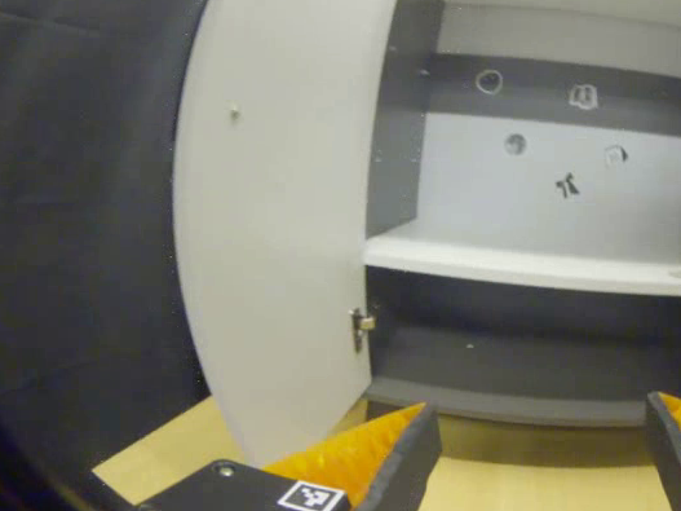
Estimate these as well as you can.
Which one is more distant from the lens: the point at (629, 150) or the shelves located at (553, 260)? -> The point at (629, 150) is further away.
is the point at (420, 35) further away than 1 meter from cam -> nope
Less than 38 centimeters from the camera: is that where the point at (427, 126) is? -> nope
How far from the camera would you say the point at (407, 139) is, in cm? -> 61.4 centimeters from the camera.
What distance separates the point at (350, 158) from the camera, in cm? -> Roughly 42.3 centimeters from the viewpoint.
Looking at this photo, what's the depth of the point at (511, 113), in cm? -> 60.5 centimeters or so.
